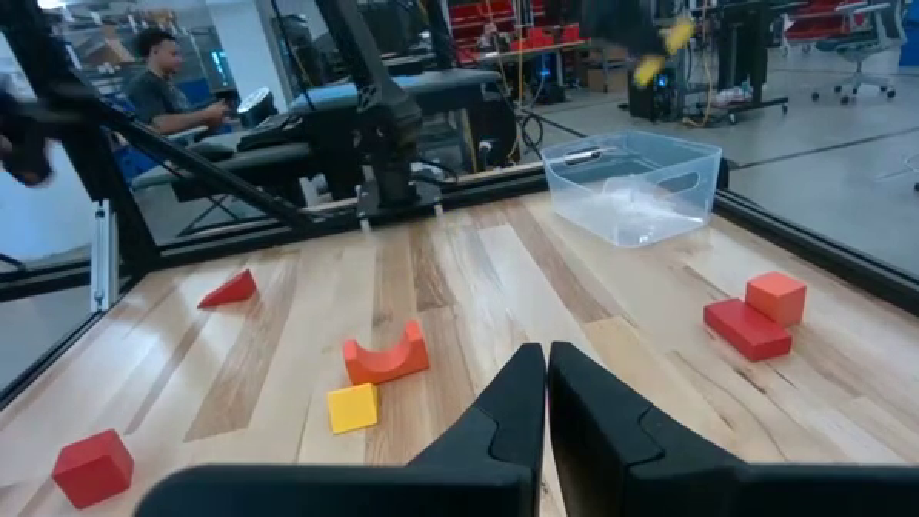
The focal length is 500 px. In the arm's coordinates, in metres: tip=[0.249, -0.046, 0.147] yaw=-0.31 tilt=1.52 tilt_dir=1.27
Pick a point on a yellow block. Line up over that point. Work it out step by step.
Yellow block: at (354, 405)
Spot straight below the gripper: below the image
Error right in the image ≈ -0.137 m
Error up in the image ≈ 0.194 m
Image right, in the arm's axes = (cos(yaw), sin(yaw)) = (cos(-0.31), sin(-0.31)) = (0.952, -0.305)
Image up, in the arm's axes = (-sin(yaw), cos(yaw)) = (0.305, 0.952)
Move = error right × image right + error up × image up = -0.137 × (0.952, -0.305) + 0.194 × (0.305, 0.952) = (-0.071, 0.226) m
Target = tip + move = (0.249, -0.046) + (-0.071, 0.226) = (0.178, 0.180) m
Distance to move = √((-0.071)² + 0.226²) = 0.237 m
Lined up before the move (within 0.02 m)? 0.237 ≥ 0.02, so no
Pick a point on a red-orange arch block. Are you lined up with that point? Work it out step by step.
Red-orange arch block: at (374, 366)
Spot straight below the gripper: below the image
Error right in the image ≈ -0.130 m
Error up in the image ≈ 0.233 m
Image right, in the arm's axes = (cos(yaw), sin(yaw)) = (cos(-0.31), sin(-0.31)) = (0.952, -0.305)
Image up, in the arm's axes = (-sin(yaw), cos(yaw)) = (0.305, 0.952)
Move = error right × image right + error up × image up = -0.130 × (0.952, -0.305) + 0.233 × (0.305, 0.952) = (-0.053, 0.261) m
Target = tip + move = (0.249, -0.046) + (-0.053, 0.261) = (0.196, 0.215) m
Distance to move = √((-0.053)² + 0.261²) = 0.266 m
Lined up (within 0.02 m)? 0.266 ≥ 0.02, so no
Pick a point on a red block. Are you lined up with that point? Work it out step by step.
Red block: at (94, 466)
Spot straight below the gripper: below the image
Error right in the image ≈ -0.287 m
Error up in the image ≈ 0.141 m
Image right, in the arm's axes = (cos(yaw), sin(yaw)) = (cos(-0.31), sin(-0.31)) = (0.952, -0.305)
Image up, in the arm's axes = (-sin(yaw), cos(yaw)) = (0.305, 0.952)
Move = error right × image right + error up × image up = -0.287 × (0.952, -0.305) + 0.141 × (0.305, 0.952) = (-0.230, 0.222) m
Target = tip + move = (0.249, -0.046) + (-0.230, 0.222) = (0.019, 0.176) m
Distance to move = √((-0.230)² + 0.222²) = 0.320 m
Lined up (within 0.02 m)? 0.320 ≥ 0.02, so no
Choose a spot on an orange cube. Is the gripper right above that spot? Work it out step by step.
Orange cube: at (775, 291)
Spot straight below the gripper: below the image
Error right in the image ≈ 0.177 m
Error up in the image ≈ 0.243 m
Image right, in the arm's axes = (cos(yaw), sin(yaw)) = (cos(-0.31), sin(-0.31)) = (0.952, -0.305)
Image up, in the arm's axes = (-sin(yaw), cos(yaw)) = (0.305, 0.952)
Move = error right × image right + error up × image up = 0.177 × (0.952, -0.305) + 0.243 × (0.305, 0.952) = (0.243, 0.177) m
Target = tip + move = (0.249, -0.046) + (0.243, 0.177) = (0.492, 0.131) m
Distance to move = √(0.243² + 0.177²) = 0.301 m
Lined up (within 0.02 m)? 0.301 ≥ 0.02, so no
